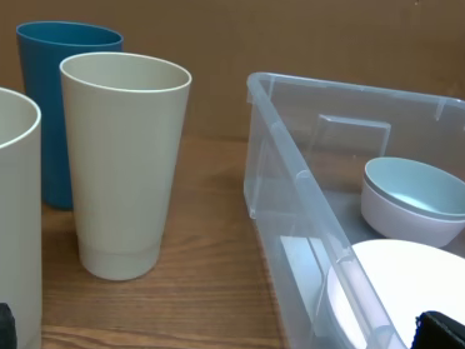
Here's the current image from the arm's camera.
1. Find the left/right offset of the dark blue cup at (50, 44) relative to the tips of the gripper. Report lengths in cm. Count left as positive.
+12.9
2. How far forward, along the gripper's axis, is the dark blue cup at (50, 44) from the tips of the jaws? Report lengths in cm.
25.7
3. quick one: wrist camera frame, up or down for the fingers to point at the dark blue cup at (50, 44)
up
